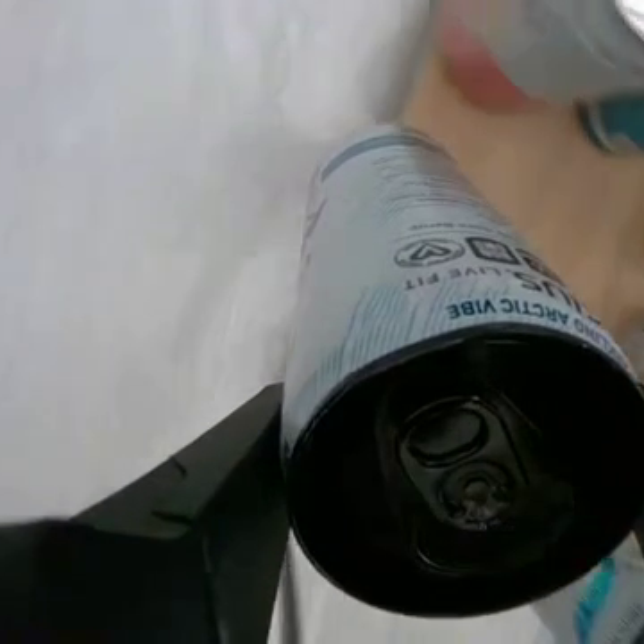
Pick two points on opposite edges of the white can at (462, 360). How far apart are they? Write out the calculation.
Real size ≈ 5.4 cm
Opposite edges: (292, 514), (555, 277)
Size in pixels = √((555 - 292)² + (514 - 277)²) = 354 px
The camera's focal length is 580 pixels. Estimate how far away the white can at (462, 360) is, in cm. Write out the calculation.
Depth = focal length · real size / size in pixels = 580 · 5.4 / 354 = 8.8 cm
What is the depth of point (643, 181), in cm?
29.5
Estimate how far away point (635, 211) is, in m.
0.299
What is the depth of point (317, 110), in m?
0.297
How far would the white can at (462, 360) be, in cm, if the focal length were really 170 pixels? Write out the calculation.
Depth = focal length · real size / size in pixels = 170 · 5.4 / 354 = 2.6 cm
